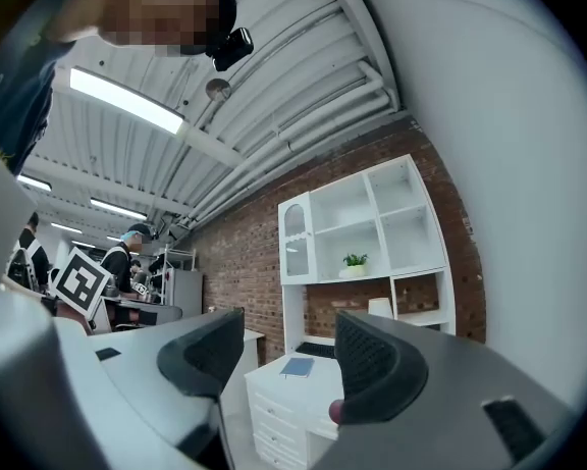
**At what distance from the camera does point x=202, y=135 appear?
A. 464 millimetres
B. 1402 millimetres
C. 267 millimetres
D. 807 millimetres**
B. 1402 millimetres

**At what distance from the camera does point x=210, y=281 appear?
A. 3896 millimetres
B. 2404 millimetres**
B. 2404 millimetres

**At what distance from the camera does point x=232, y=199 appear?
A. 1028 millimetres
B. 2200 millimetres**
B. 2200 millimetres

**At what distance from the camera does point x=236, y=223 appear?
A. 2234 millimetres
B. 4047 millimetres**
A. 2234 millimetres

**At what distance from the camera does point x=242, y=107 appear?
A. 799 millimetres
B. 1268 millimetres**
B. 1268 millimetres

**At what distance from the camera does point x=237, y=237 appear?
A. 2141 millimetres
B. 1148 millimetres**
A. 2141 millimetres

